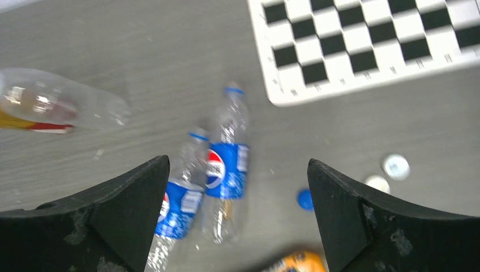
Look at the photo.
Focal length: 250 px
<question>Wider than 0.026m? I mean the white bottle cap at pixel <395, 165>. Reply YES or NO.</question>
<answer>YES</answer>
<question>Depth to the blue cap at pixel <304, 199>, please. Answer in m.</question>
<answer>0.363m</answer>
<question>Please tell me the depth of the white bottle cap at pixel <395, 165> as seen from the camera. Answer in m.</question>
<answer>0.347m</answer>
